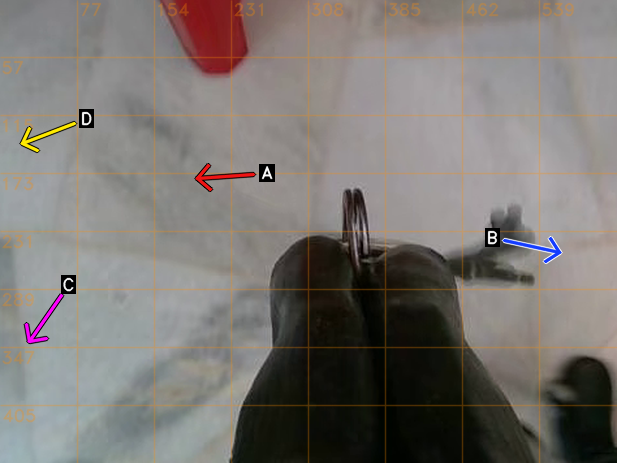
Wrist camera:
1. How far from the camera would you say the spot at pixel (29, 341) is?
627 mm
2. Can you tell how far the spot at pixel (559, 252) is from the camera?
612 mm
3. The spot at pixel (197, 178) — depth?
639 mm
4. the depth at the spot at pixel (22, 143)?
659 mm
